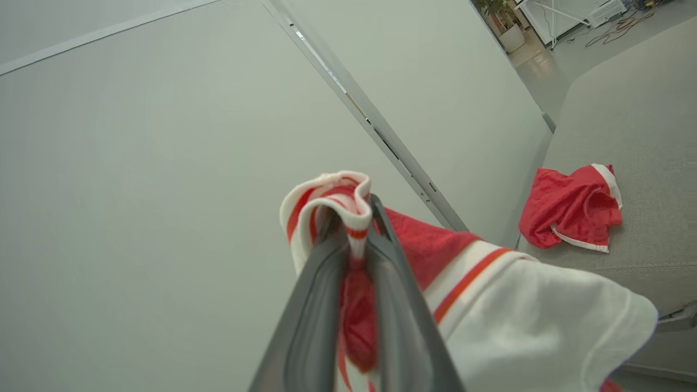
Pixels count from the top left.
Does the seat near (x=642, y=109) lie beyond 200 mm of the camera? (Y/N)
Y
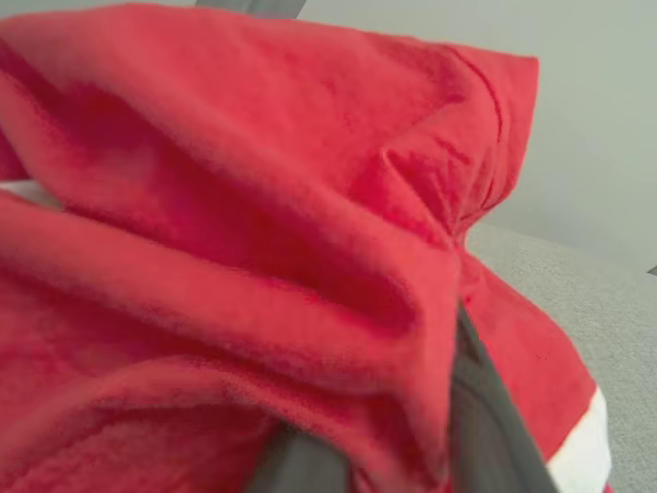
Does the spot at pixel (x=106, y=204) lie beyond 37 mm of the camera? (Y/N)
Y
